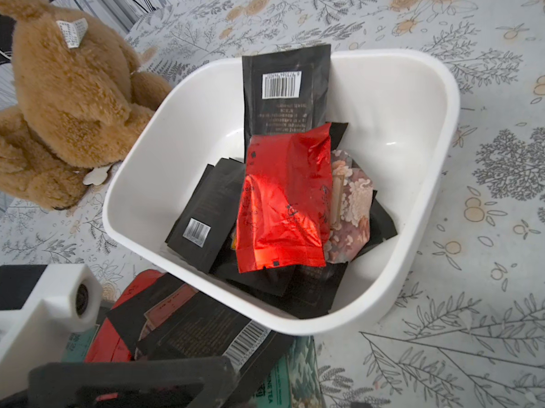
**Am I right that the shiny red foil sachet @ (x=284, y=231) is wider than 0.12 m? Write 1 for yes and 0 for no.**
0

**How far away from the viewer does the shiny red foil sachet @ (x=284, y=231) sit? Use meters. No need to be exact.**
0.17

